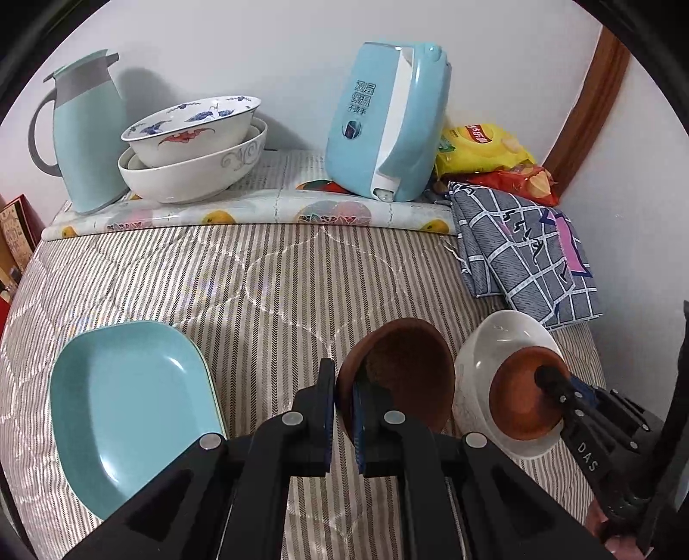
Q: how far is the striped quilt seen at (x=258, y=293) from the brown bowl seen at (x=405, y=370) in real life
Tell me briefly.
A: It comes to 14.9 cm.
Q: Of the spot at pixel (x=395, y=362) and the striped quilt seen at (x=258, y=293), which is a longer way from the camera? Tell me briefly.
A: The striped quilt seen at (x=258, y=293) is farther.
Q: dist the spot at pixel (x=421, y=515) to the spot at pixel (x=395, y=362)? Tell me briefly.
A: I'd say 9.3 cm.
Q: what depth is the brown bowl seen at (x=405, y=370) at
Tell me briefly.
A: Depth: 13.4 cm.
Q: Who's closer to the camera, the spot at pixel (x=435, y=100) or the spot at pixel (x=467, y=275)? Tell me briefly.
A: That's the spot at pixel (x=435, y=100).
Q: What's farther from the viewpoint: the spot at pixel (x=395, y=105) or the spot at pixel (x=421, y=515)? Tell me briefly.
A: The spot at pixel (x=395, y=105) is the farther one.
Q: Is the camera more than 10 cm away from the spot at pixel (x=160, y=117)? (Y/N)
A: Y
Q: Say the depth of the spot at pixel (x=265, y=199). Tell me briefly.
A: 25.9 cm or so.
